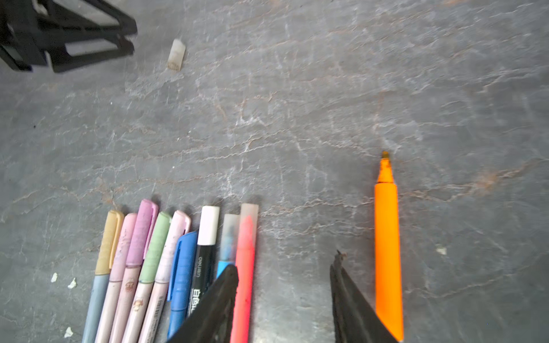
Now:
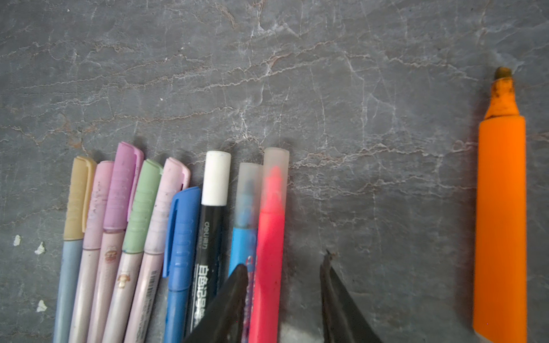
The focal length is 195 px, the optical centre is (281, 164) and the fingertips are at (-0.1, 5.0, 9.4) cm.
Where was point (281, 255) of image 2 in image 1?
[252, 281]
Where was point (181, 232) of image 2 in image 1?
[182, 265]
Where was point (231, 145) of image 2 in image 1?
[220, 200]
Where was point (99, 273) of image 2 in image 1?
[119, 300]
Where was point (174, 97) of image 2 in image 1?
[182, 165]
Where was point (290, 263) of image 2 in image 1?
[259, 287]
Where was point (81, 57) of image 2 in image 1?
[117, 136]
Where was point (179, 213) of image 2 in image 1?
[181, 251]
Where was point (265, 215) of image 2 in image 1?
[240, 251]
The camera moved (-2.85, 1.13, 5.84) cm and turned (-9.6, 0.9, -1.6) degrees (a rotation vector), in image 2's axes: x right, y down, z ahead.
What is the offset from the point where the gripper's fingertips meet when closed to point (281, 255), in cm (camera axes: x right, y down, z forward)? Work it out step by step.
In image 1: (252, 281)
Lens distortion: small
Corrected for the turn = (252, 281) rotated by (9.6, -0.9, 1.6) degrees = (249, 240)
Shift in x = 249 − 281 = -32 px
Pixels from centre = 249 − 281 = -32 px
Depth = (focal length × move right − pixels from centre × move ahead) / shift = (195 × (-2.85) − (-32) × 5.84) / (-32) = (-555.75 − (-186.88)) / (-32) = -368.87 / (-32) = 11.5 cm
Right of the camera ≈ 0.0 cm
Down from the camera ≈ 5.0 cm
From the fingertips = (right, down, depth) − fingertips = (0.0, 5.0, 11.5) − (-0.1, 5.0, 9.4) = (0.1, 0.0, 2.1) cm
Between the fingers? no
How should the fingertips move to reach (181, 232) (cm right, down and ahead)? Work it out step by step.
In image 1: (182, 265)
Lens distortion: small
Corrected for the turn = (182, 265) rotated by (9.6, -0.9, 1.6) degrees = (183, 225)
Shift in y = 225 − 232 = -7 px, too small to triangulate
Depth ≈ 12.0 cm
Right of the camera ≈ -6.2 cm
Down from the camera ≈ 3.9 cm
From the fingertips = (right, down, depth) − fingertips = (-6.2, 3.9, 12.0) − (-0.1, 5.0, 9.4) = (-6.1, -1.1, 2.6) cm
Between the fingers? no
